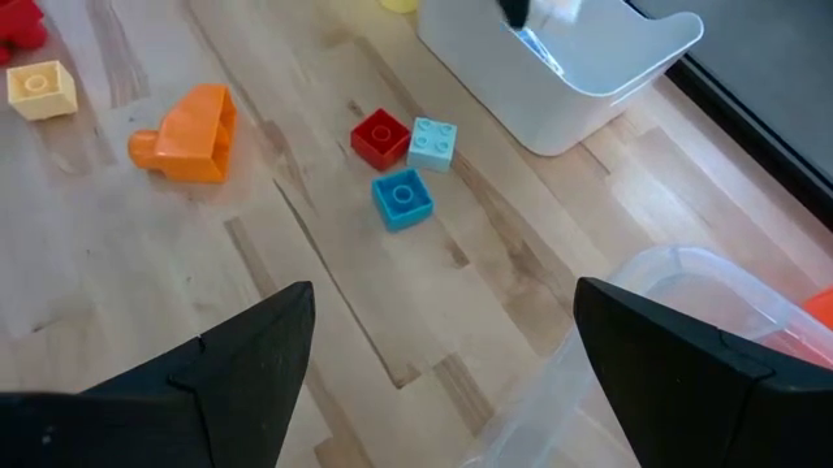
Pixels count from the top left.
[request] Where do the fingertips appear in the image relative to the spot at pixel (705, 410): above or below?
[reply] The fingertips appear above the spot at pixel (705, 410) in the image.
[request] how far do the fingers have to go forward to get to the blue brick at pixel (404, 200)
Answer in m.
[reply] Around 0.176 m forward.
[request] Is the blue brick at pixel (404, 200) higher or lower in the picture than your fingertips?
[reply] In the picture, the blue brick at pixel (404, 200) appears higher than the fingertips.
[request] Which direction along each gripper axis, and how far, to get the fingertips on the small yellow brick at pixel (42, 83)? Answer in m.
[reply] Go 0.276 m to the left, 0.049 m up and 0.221 m forward.
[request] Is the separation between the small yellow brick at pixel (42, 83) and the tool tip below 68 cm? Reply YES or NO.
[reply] YES
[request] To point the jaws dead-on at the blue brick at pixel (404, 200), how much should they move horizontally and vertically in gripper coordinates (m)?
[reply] The alignment correction needed for the blue brick at pixel (404, 200) in gripper coordinates is 0.018 m to the left and 0.024 m down.
